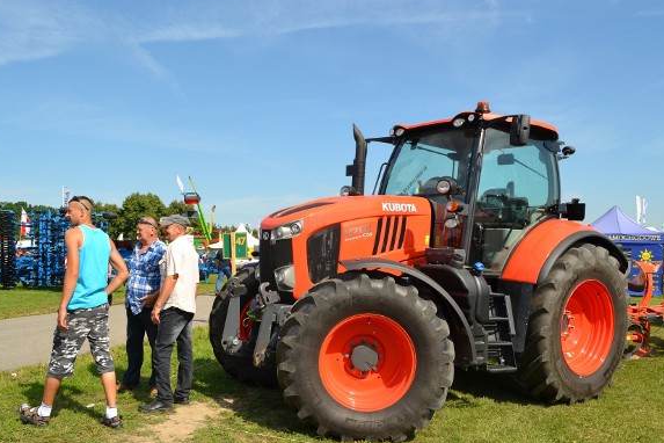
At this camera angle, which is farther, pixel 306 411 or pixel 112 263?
pixel 112 263

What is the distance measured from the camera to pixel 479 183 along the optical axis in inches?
217

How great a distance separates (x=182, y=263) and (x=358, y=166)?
7.12ft

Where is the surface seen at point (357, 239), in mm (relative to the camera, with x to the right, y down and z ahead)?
(217, 153, 5060)

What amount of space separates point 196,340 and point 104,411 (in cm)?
389

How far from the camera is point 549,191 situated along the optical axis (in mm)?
6290

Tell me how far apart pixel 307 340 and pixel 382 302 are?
0.62 metres

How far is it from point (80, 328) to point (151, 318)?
0.97 m

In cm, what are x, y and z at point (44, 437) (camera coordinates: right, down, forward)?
(-207, 156, 429)

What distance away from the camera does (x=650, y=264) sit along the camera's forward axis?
25.9ft

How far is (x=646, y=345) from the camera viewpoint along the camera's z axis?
291 inches

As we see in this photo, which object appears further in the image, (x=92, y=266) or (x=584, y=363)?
(x=584, y=363)

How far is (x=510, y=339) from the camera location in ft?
16.9

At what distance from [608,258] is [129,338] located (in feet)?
15.8

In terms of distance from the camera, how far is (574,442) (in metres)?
4.26

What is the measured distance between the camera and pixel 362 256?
5.06 meters

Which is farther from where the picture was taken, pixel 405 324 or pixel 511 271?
pixel 511 271

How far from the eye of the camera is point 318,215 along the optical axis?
4.94 metres

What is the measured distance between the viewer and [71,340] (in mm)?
4608

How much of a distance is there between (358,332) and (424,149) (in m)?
2.32

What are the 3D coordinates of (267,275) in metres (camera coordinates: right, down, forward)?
(-0.55, 0.46, 5.10)
